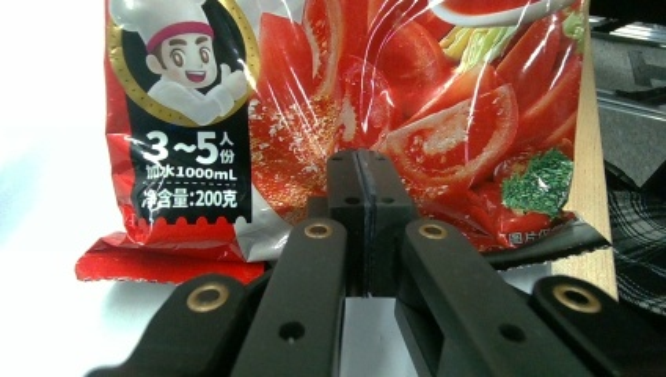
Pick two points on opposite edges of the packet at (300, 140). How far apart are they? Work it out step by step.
True size ≈ 15.6 cm
Edges: (107, 140), (574, 140)
Size in pixels = 574 − 107 = 467 px
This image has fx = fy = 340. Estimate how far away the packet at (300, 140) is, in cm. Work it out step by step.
Distance = focal length × true size ÷ size in pixels = 340 × 15.6 ÷ 467 = 11.4 cm
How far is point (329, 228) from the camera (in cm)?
7.7
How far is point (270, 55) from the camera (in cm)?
11.1
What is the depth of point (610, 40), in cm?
141.7
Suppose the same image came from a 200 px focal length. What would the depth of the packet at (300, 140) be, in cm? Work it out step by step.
Distance = focal length × true size ÷ size in pixels = 200 × 15.6 ÷ 467 = 6.7 cm
